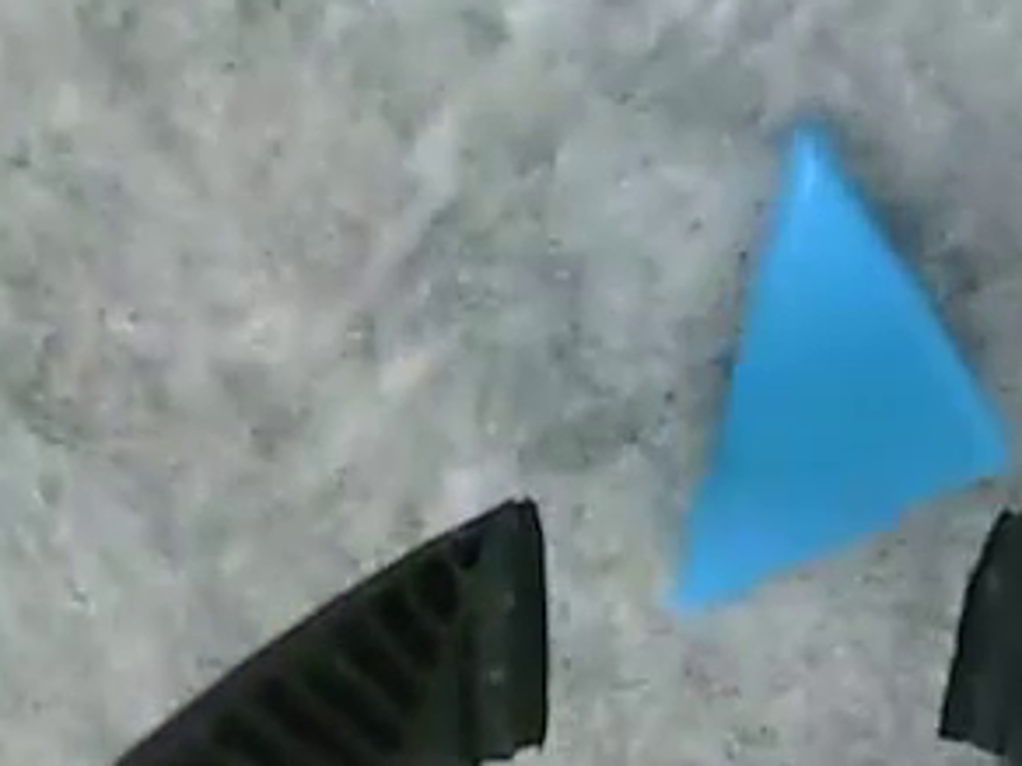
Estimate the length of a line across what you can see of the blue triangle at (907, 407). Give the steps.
True span ≈ 2.4 cm
Endpoints: (737, 364), (1001, 431)
Span in pixels = √((1001 - 737)² + (431 - 364)²) = 272 px
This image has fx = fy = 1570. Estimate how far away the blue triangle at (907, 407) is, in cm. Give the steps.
Distance = focal length · true span / span in pixels = 1570 · 2.4 / 272 = 13.9 cm
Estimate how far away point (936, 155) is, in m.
0.13
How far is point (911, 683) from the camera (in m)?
0.16
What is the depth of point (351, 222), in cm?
13.4
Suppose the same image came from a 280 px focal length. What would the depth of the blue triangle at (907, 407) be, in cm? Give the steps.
Distance = focal length · true span / span in pixels = 280 · 2.4 / 272 = 2.5 cm
